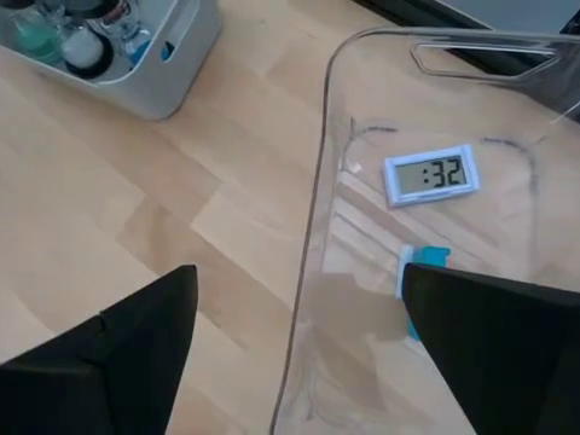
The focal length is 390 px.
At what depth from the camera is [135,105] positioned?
0.307 metres

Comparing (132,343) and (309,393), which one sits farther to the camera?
(309,393)

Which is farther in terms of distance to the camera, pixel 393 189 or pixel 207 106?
pixel 207 106

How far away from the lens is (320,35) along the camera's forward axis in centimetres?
34.2

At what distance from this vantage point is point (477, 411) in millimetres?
79

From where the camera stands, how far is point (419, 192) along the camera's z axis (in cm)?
29.4

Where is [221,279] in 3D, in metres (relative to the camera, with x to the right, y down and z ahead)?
(-0.055, 0.050, 0.313)

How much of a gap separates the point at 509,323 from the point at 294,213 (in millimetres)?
252

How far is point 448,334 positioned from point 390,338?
0.220 meters

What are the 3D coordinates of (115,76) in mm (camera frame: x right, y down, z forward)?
(-161, -129, 350)

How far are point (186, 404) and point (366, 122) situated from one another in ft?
0.868

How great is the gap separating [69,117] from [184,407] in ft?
0.905

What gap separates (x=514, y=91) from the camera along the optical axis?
0.317 m

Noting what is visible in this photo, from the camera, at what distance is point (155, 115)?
32.8 cm

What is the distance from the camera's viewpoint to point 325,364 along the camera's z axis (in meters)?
0.294

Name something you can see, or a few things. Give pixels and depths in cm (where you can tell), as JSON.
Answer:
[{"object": "clear tray", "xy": [319, 242]}, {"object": "white clock", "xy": [433, 175], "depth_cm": 29.5}]

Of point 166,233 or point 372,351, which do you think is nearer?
point 372,351

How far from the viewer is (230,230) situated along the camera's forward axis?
12.59 inches
